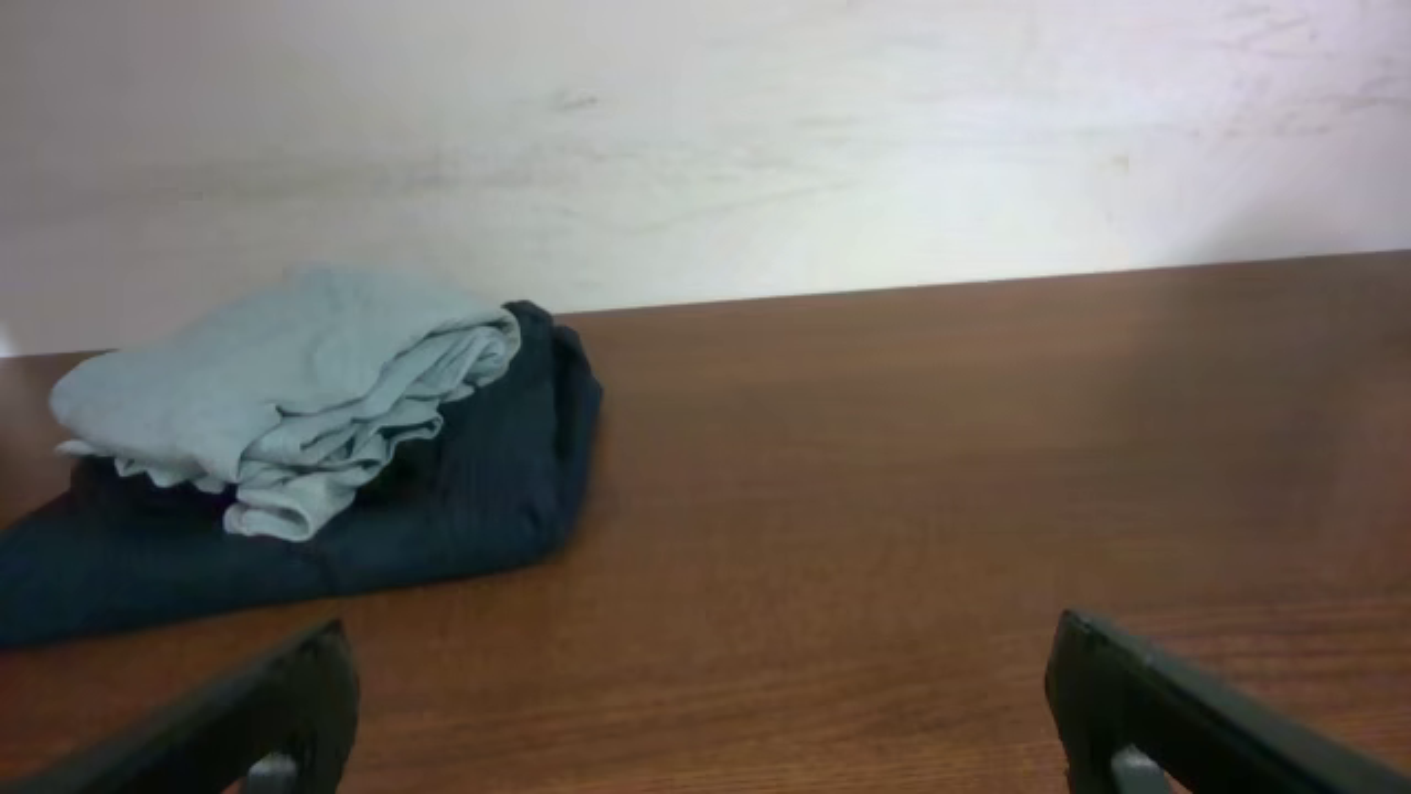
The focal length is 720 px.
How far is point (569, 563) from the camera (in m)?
0.353
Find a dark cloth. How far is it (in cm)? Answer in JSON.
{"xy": [120, 559], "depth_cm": 31.3}
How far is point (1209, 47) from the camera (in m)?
0.551
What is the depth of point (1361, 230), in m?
0.643
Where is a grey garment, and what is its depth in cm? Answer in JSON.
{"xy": [272, 400], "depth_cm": 32.3}
